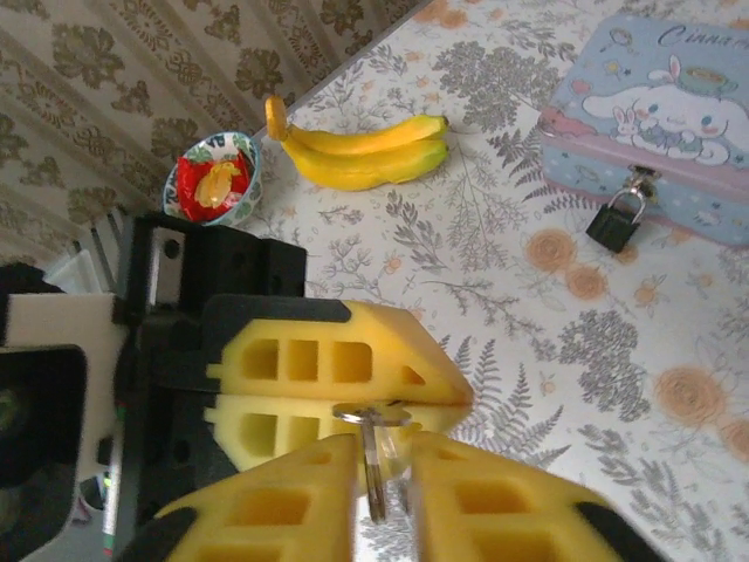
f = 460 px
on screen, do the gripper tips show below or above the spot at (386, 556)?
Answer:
Above
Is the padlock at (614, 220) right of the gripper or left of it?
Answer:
Right
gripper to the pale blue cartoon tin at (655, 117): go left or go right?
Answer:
Right
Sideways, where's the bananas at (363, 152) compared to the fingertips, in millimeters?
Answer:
Left by 13 millimeters
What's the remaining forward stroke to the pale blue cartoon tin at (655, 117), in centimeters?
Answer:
27.5 centimeters
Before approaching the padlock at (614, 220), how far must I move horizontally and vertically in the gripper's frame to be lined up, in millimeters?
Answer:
Right by 187 millimeters, then down by 36 millimeters
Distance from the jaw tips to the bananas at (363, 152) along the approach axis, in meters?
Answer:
0.413 meters
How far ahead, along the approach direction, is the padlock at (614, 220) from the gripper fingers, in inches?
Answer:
10.7 inches
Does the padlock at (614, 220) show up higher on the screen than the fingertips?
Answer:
Yes
